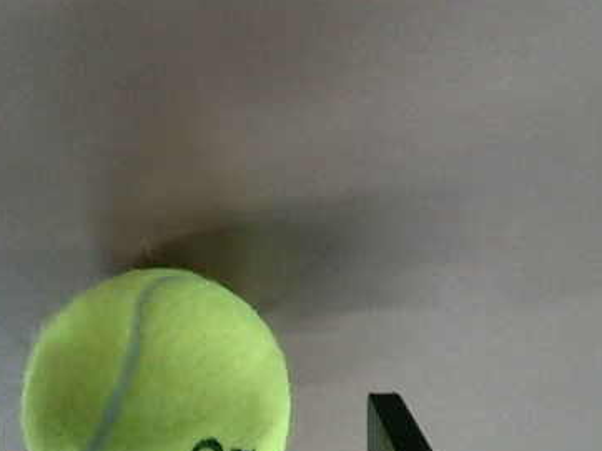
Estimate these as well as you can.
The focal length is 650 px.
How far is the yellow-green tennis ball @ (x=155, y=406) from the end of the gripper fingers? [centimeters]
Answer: I estimate 3.4 centimeters.
